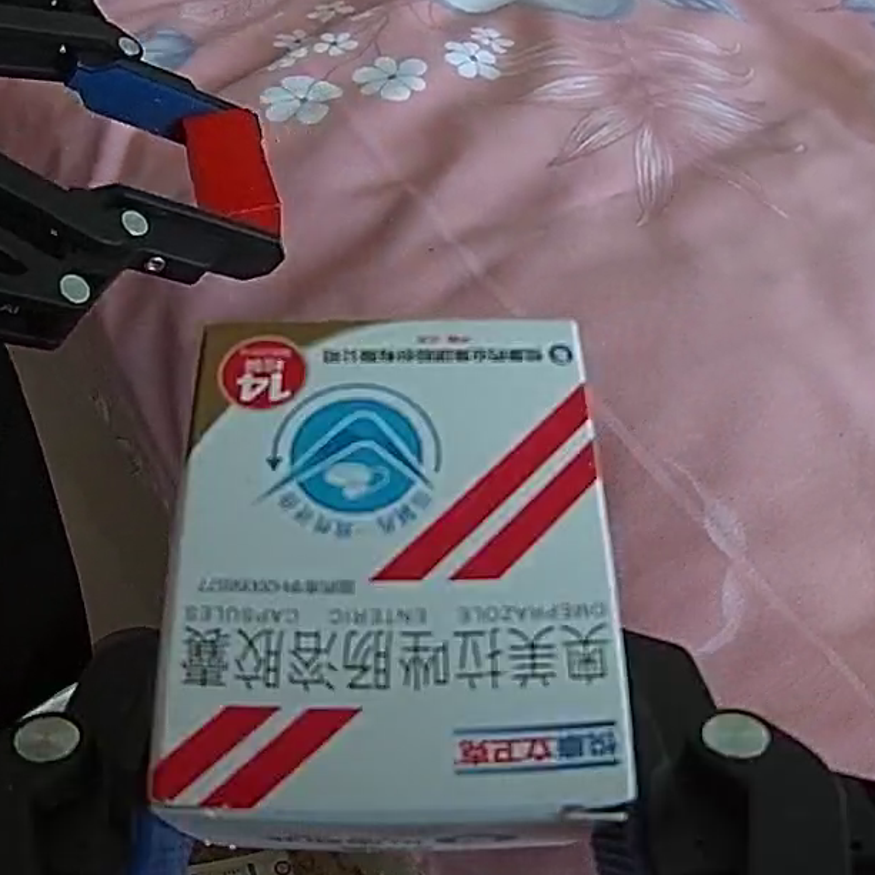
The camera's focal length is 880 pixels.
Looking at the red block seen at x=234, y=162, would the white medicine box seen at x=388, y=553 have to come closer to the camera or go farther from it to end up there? Farther.
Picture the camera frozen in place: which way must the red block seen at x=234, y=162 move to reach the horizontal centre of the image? Right.
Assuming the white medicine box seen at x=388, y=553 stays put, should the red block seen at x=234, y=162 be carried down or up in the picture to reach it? Down.
